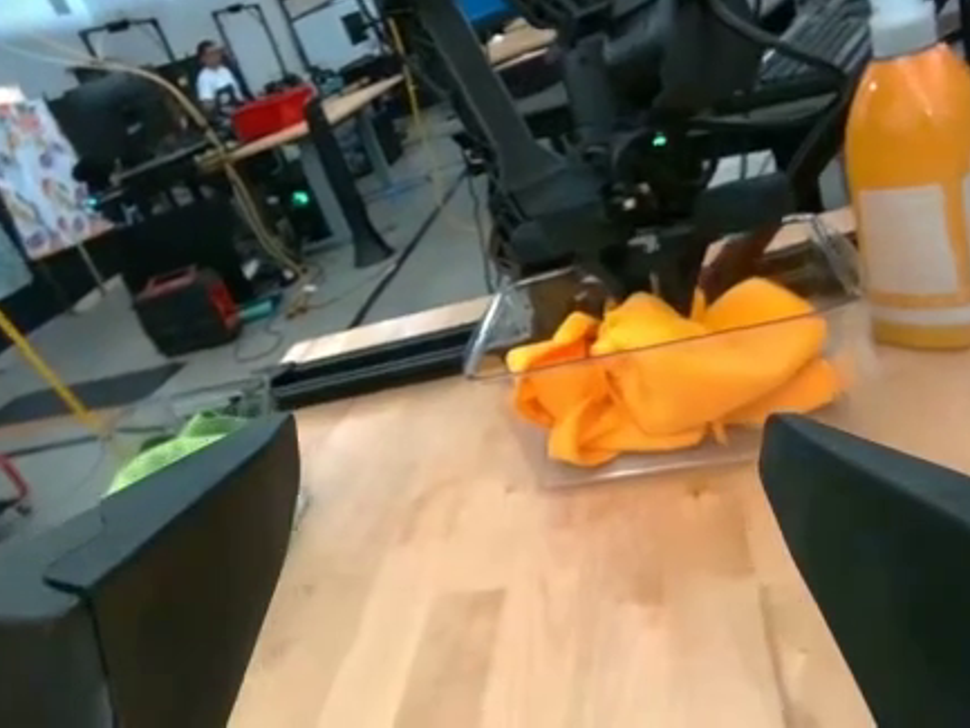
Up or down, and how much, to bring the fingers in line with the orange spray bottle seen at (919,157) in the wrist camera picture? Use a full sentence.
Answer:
The TCP, moving up or down in the tool frame to center on the orange spray bottle seen at (919,157), needs to go 0.6 cm up.
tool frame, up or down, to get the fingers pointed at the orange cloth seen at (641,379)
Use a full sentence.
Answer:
For pointing at the orange cloth seen at (641,379), the required vertical shift in the gripper frame is down.
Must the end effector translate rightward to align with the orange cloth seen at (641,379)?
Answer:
Yes
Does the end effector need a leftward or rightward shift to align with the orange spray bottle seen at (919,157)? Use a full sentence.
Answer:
Aligning the TCP with the orange spray bottle seen at (919,157) requires a shift to the right.
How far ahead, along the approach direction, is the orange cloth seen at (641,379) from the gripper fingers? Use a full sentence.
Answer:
Along where the gripper points, the separation between its tips and the orange cloth seen at (641,379) is 31.4 cm.
